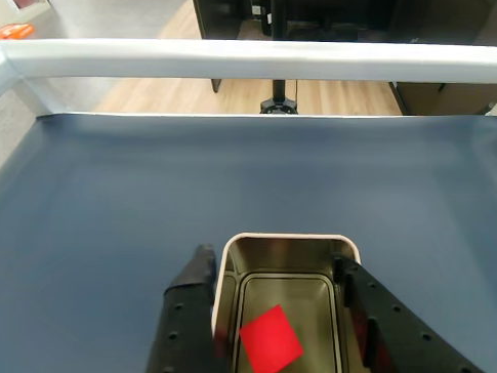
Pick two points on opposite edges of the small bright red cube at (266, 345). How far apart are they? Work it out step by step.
True size ≈ 3.5 cm
Endpoints: (247, 356), (293, 331)
Apparent size = √((293 − 247)² + (356 − 331)²) = 52 px
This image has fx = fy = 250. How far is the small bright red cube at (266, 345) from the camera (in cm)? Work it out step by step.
Depth = focal length × true size / apparent size = 250 × 3.5 / 52 = 16.8 cm
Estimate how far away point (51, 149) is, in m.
0.314
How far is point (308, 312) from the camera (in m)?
0.206
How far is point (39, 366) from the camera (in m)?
0.192
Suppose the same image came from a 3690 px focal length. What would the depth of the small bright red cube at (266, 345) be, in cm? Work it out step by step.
Depth = focal length × true size / apparent size = 3690 × 3.5 / 52 = 248.4 cm
